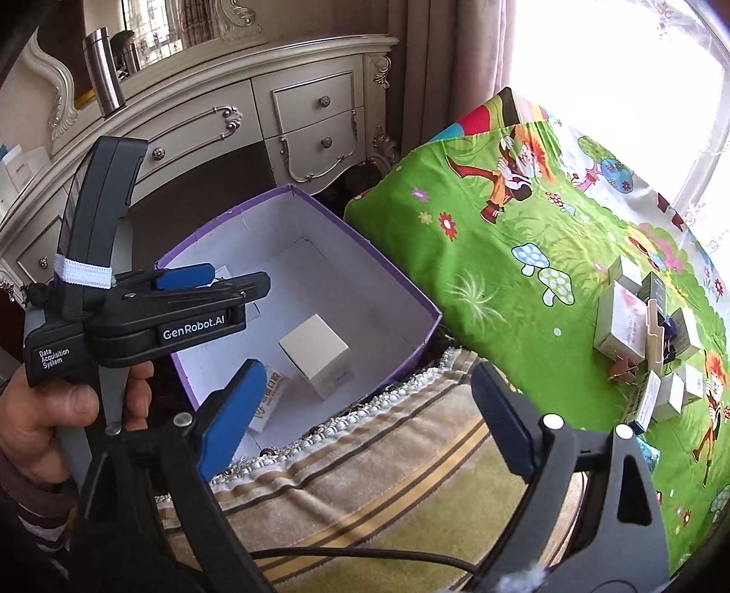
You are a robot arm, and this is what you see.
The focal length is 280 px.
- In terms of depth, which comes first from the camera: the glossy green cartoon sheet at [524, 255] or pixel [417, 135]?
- the glossy green cartoon sheet at [524, 255]
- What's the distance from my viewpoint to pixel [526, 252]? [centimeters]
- ~31.1 cm
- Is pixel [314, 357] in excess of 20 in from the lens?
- no
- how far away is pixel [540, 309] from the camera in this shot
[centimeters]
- ~26.3 cm
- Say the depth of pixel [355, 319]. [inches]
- ~14.9 in
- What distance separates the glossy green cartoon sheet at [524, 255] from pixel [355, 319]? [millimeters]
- ~238 mm
